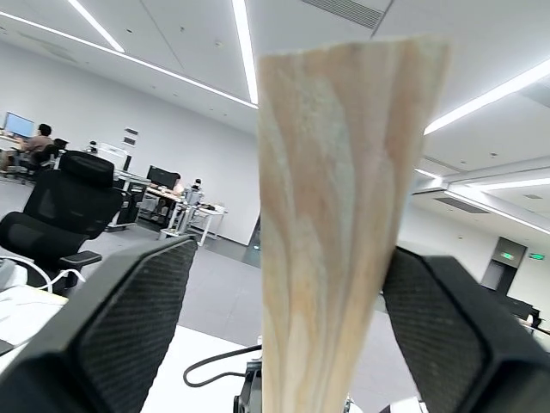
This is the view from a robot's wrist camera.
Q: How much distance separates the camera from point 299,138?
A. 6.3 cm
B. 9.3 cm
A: A
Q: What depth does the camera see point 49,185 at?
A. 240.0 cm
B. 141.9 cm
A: B
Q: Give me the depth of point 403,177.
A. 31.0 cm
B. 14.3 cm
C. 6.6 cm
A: C
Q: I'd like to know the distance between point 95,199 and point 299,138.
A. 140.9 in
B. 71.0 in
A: B
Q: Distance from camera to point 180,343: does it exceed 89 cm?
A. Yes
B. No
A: B
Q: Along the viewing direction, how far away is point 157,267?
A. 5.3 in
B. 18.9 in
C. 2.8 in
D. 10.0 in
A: C
